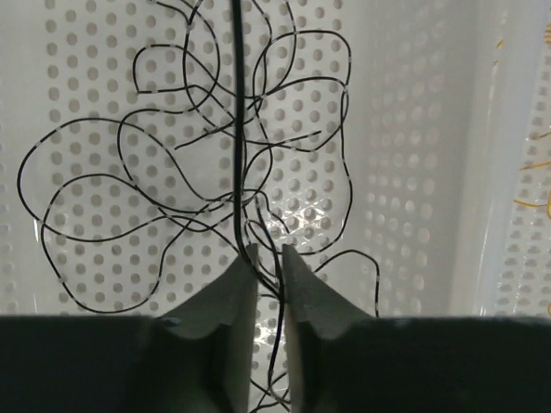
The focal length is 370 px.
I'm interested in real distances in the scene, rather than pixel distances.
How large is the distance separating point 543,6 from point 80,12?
0.710 ft

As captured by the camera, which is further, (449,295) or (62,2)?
(62,2)

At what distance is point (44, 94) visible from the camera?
7.93 inches

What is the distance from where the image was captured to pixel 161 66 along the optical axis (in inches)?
8.12

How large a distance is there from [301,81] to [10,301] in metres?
0.207

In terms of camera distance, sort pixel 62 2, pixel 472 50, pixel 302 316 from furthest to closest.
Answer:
pixel 62 2, pixel 472 50, pixel 302 316

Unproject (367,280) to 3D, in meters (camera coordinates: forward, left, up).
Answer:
(0.217, -0.055, -0.044)

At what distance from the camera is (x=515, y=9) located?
0.425ft

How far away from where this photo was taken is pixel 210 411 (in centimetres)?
6.0

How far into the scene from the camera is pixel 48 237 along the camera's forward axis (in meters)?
0.212

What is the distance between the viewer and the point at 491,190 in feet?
0.449

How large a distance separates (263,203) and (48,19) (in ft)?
0.510

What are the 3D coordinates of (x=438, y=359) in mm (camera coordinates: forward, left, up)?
(31, -14, -13)

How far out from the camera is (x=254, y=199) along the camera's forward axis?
0.222m

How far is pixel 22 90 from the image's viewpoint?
196 mm

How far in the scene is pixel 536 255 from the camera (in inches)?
9.78

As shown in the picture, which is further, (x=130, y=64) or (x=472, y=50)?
(x=130, y=64)

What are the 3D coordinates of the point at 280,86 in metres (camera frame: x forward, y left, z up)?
(0.214, -0.003, 0.070)

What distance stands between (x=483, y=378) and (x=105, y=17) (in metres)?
0.235

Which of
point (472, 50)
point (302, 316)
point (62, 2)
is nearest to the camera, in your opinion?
point (302, 316)

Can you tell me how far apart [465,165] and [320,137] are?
0.312ft

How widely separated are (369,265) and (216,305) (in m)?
0.147

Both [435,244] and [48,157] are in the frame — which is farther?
[48,157]
